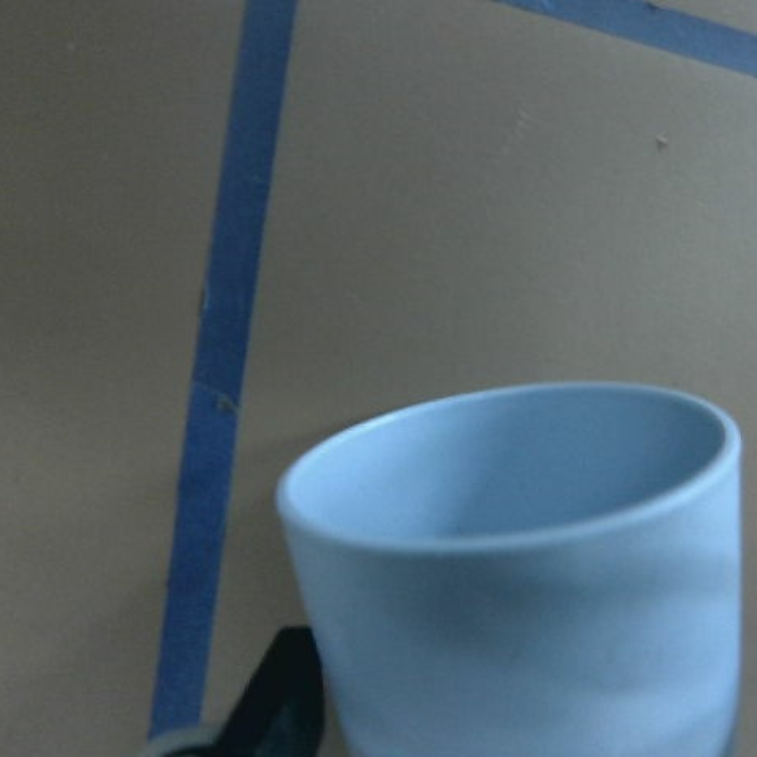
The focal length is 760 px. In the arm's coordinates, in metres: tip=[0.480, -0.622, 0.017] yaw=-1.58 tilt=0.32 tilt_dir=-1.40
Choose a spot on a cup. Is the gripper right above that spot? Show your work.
Cup: pixel (516, 553)
Going straight down, the gripper lands at: (546, 640)
Error right in the picture ≈ -0.017 m
Error up in the picture ≈ 0.029 m
Picture right, in the arm's axes = (cos(yaw), sin(yaw)) = (cos(-1.58), sin(-1.58)) = (-0.009, -1.000)
Picture up, in the arm's axes = (-sin(yaw), cos(yaw)) = (1.000, -0.009)
Move = error right × picture right + error up × picture up = -0.017 × (-0.009, -1.000) + 0.029 × (1.000, -0.009) = (0.029, 0.017) m
Target = tip + move = (0.480, -0.622) + (0.029, 0.017) = (0.509, -0.605) m
Distance to move = √(0.029² + 0.017²) = 0.034 m
Lined up (within 0.02 m)? 0.034 ≥ 0.02, so no
